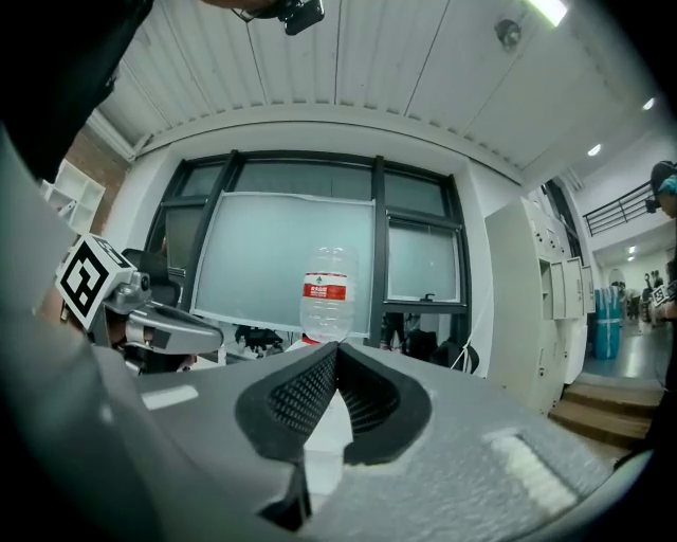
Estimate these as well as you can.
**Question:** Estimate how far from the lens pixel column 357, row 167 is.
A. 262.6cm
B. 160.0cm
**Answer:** B. 160.0cm

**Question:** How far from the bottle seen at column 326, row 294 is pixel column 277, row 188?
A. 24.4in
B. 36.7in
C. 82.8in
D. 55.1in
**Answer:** D. 55.1in

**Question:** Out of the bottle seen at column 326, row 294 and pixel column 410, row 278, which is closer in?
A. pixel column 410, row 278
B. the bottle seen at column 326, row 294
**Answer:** B. the bottle seen at column 326, row 294

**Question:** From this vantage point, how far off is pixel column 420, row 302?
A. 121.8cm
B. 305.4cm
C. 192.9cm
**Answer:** A. 121.8cm

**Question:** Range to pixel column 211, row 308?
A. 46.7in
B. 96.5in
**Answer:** A. 46.7in

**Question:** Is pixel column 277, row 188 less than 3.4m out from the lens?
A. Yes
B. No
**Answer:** A. Yes

